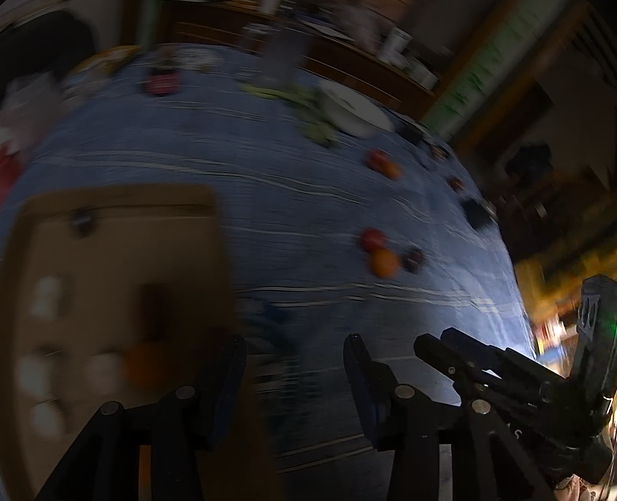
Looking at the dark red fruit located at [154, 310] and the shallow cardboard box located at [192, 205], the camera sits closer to the dark red fruit.
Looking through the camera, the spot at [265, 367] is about 0.196 m away.
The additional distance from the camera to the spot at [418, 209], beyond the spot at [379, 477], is 0.243 m.
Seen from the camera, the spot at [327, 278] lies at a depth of 0.269 m.
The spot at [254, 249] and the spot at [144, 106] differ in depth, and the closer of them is the spot at [254, 249].
